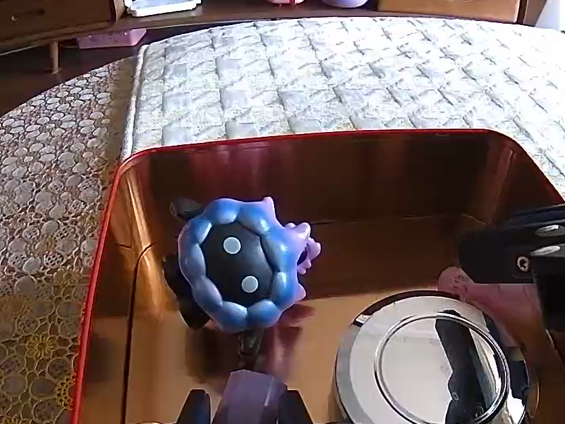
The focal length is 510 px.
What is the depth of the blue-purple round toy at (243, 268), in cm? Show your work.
True size: about 4.7 cm
Opposite edges: (241, 201), (245, 332)
Size in the image = sqrt((245 - 241)^2 + (332 - 201)^2) = 131 px
Depth = focal length * true size / size in the image = 510 * 4.7 / 131 = 18.3 cm
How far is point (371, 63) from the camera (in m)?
0.398
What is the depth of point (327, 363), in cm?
20.3
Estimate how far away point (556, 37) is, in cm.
46.7
